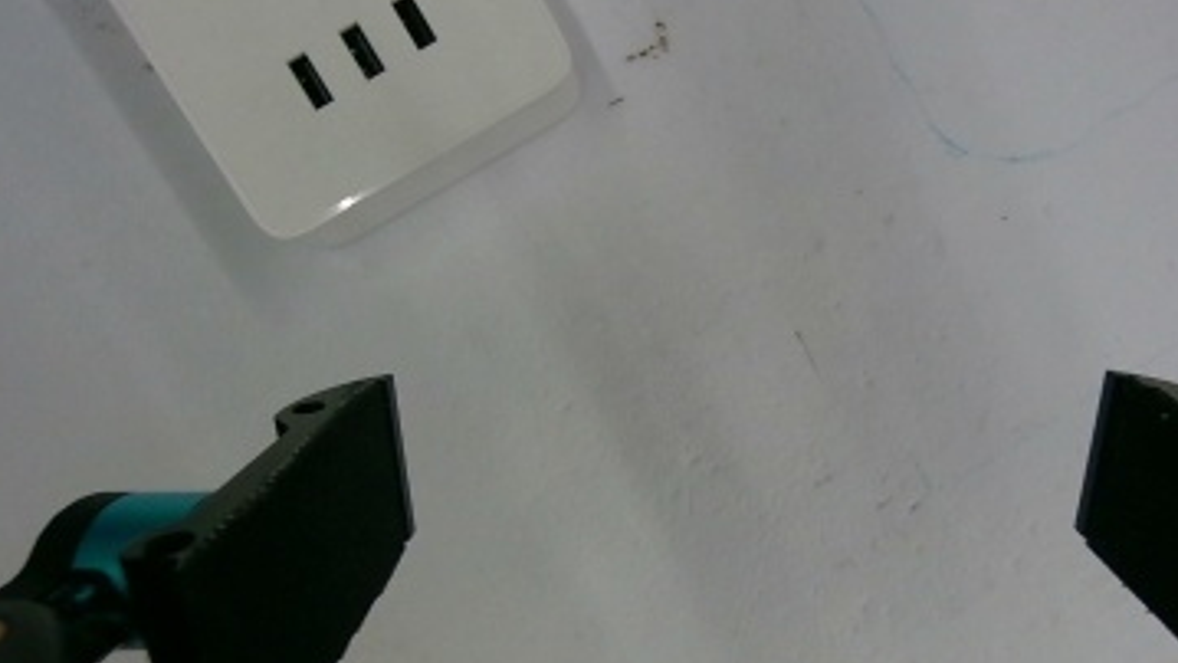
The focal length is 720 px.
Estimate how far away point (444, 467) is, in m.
0.20
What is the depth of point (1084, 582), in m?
0.22
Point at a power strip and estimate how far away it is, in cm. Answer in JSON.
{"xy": [346, 77], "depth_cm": 16.5}
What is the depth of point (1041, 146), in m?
0.21
